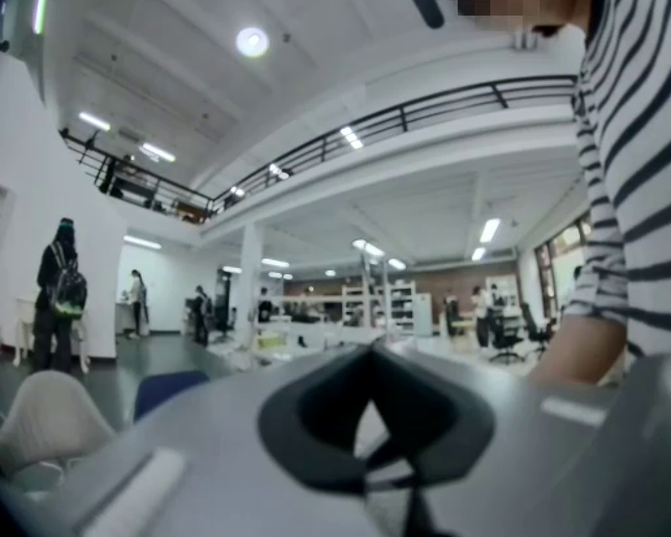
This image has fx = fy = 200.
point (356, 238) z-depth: 432.1 cm
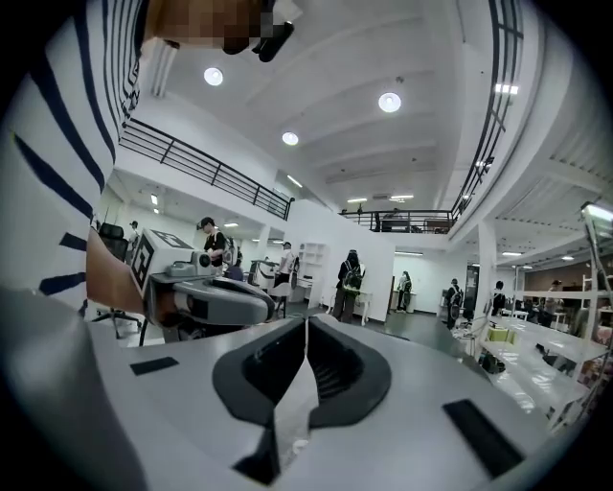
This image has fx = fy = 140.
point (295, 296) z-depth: 418.8 cm
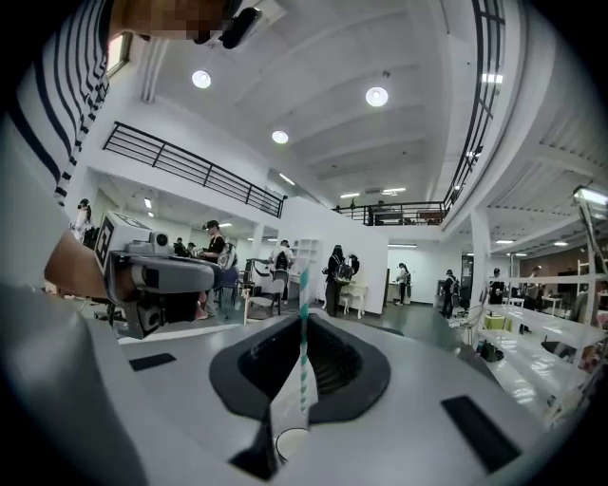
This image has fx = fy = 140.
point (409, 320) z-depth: 293.6 cm
